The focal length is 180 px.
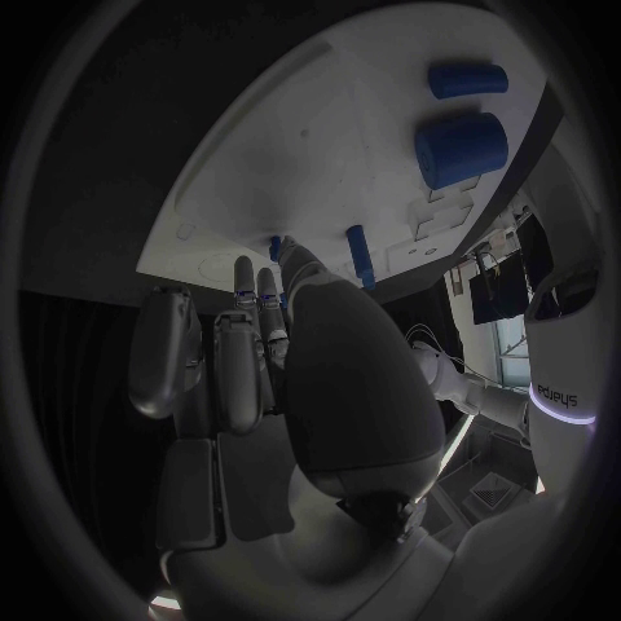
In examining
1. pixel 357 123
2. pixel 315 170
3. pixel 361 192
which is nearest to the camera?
pixel 357 123

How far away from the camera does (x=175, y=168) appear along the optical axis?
0.073m

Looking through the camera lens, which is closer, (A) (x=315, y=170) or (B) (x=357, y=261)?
(A) (x=315, y=170)

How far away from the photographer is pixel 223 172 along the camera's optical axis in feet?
0.242

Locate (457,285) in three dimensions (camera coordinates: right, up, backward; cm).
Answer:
(229.4, 29.8, -204.8)

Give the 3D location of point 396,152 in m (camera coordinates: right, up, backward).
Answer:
(0.063, 0.089, -0.094)

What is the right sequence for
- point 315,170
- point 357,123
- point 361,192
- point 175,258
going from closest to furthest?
point 357,123, point 315,170, point 361,192, point 175,258

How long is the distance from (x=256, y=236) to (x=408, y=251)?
223 mm

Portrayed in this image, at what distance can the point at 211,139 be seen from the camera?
0.061 meters

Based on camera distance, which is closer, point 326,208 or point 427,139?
point 427,139

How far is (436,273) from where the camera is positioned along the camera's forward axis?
17.59 inches

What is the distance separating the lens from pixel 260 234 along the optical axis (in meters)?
0.128

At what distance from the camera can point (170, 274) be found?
15.8 centimetres

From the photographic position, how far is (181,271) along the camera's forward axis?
16.0 centimetres

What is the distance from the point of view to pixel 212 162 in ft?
0.220

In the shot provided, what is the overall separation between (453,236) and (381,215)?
0.182m

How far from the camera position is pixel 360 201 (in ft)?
0.390

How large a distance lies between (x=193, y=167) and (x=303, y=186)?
6.5 centimetres

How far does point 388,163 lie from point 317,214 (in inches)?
2.49

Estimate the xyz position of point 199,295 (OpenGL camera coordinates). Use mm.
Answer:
(-159, 17, -231)

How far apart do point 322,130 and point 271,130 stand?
2.5cm

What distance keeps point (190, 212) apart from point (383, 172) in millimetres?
138

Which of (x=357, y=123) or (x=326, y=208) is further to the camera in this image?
(x=326, y=208)
